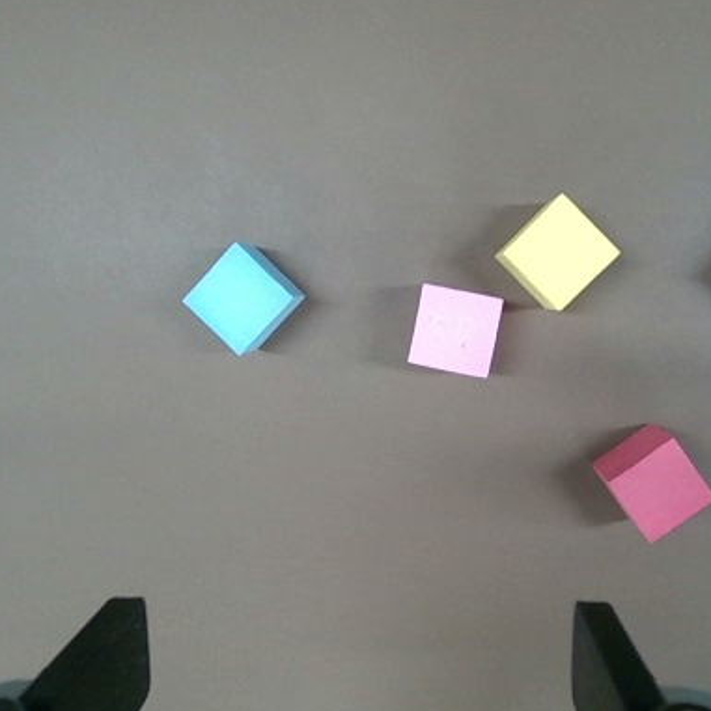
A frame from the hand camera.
Q: In the image from the wrist camera, what shift lines the gripper up on the yellow block located at (558, 250)?
A: 12.1 cm to the right and 11.6 cm up.
Q: Distance from the end of the fingers to the pink block located at (456, 333), please.
A: About 38.3 cm.
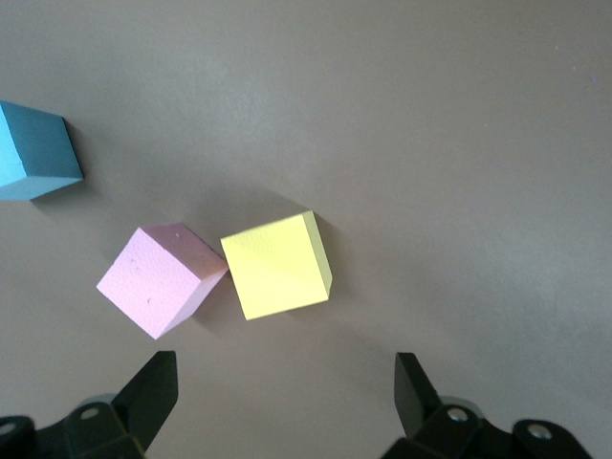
Q: In the image from the wrist camera, what shift lines the gripper up on the yellow block located at (277, 260)?
A: 1.1 cm to the left and 3.6 cm up.
Q: Distance from the end of the fingers to the pink block located at (164, 273), please.
A: About 14.1 cm.
